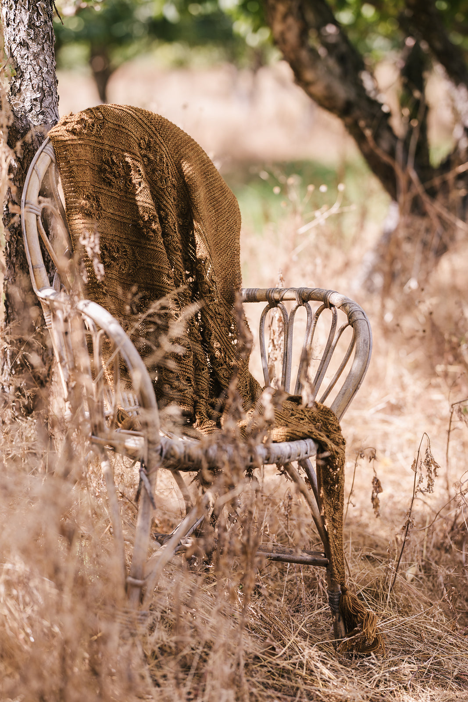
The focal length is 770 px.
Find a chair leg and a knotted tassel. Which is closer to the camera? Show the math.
Chair leg: at (113, 516), depth ≈ 134.5 cm
Knotted tassel: at (359, 626), depth ≈ 159.7 cm
Depths: 134.5 < 159.7
Answer: chair leg
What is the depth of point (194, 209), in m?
1.752
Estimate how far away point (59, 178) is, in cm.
164.3
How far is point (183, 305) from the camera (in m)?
1.733
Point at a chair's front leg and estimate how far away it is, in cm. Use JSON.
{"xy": [334, 605], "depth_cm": 161.6}
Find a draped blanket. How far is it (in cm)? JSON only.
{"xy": [180, 260], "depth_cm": 172.7}
